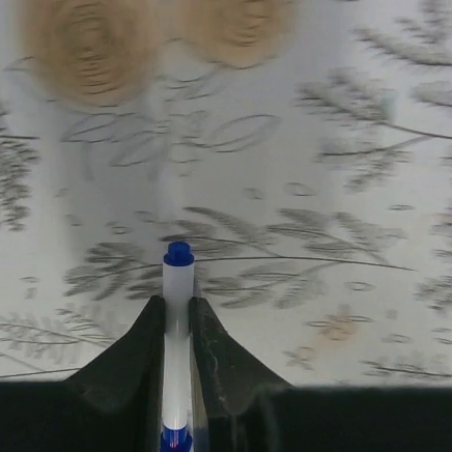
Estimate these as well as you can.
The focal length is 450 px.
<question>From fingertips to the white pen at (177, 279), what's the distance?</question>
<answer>0.017 metres</answer>
